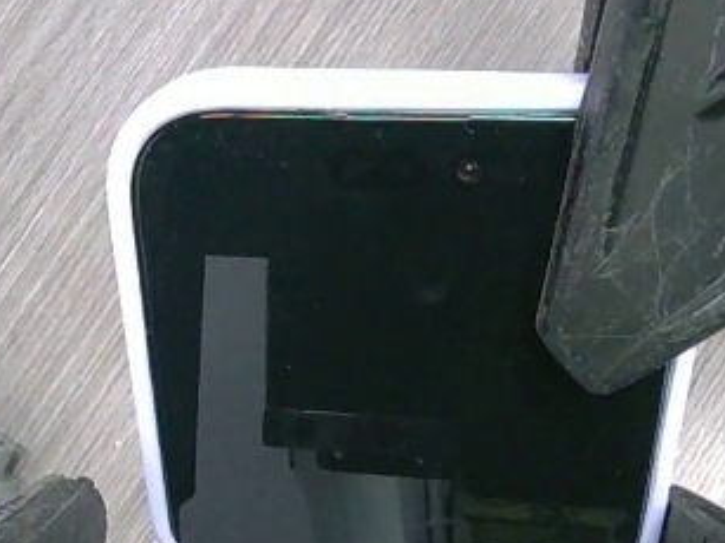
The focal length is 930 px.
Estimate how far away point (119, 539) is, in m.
0.32
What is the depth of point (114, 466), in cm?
32.6
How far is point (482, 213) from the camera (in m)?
0.11
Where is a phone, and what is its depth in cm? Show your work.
Pixel: (409, 525)
Endpoints: (151, 509), (673, 440)
Size in the image = sqrt((673 - 151)^2 + (509 - 440)^2) = 527 px
True size ≈ 7.5 cm
Depth = focal length * true size / size in the image = 930 * 7.5 / 527 = 13.2 cm
